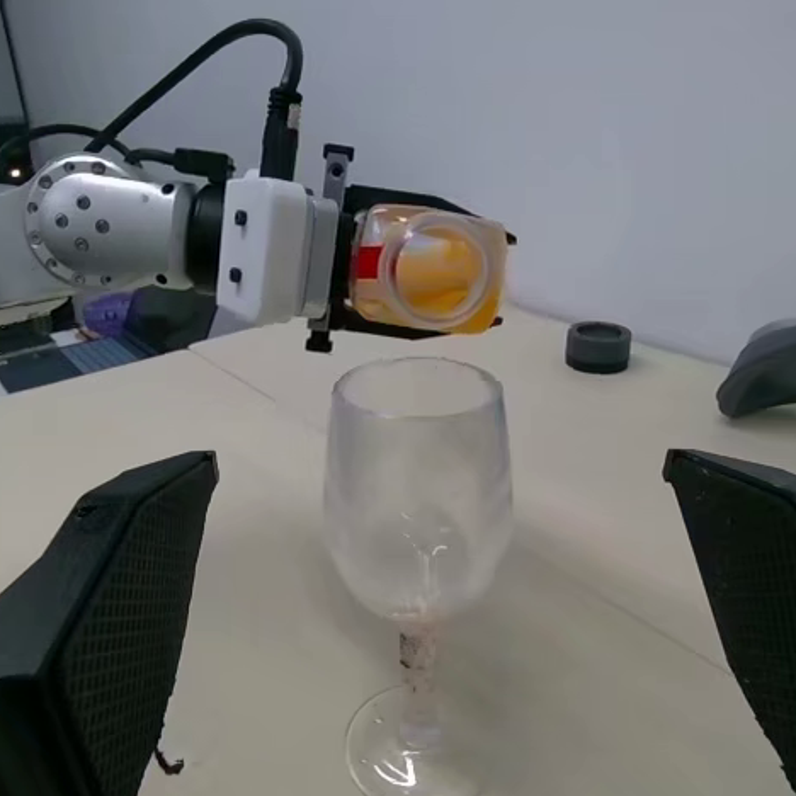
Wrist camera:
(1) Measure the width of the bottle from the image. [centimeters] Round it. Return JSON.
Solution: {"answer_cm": 6}
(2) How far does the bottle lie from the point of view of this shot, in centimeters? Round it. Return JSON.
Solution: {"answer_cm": 25}
